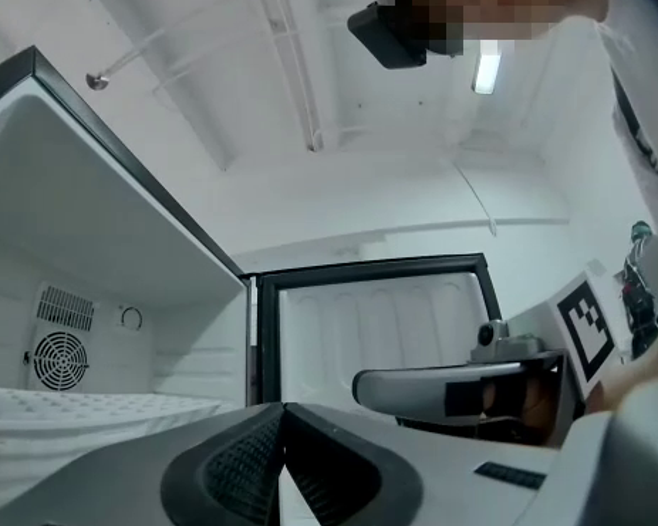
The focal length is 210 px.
does the point at 252,182 sit closer to the lens than the point at 162,209 does Nope
Give me the depth of the point at 223,377. Answer in a sentence. In this image, the depth of the point at 223,377 is roughly 0.29 m.
Depth reading at the point at 397,132? Answer in a sentence. From the look of it, the point at 397,132 is 2.66 m from the camera.
The point at 412,262: less than 0.2 m from camera? Nope
Looking at this photo, what's the depth of the point at 324,179? Answer in a sentence. The distance between the lens and the point at 324,179 is 2.52 m.
So how far is the point at 387,186 from the point at 252,182? Answer in a sentence. The point at 387,186 and the point at 252,182 sit about 1.64 m from each other.
If I'm looking through this camera, how far away is the point at 387,186? Answer in a sentence. The point at 387,186 lies at roughly 2.39 m from the camera.
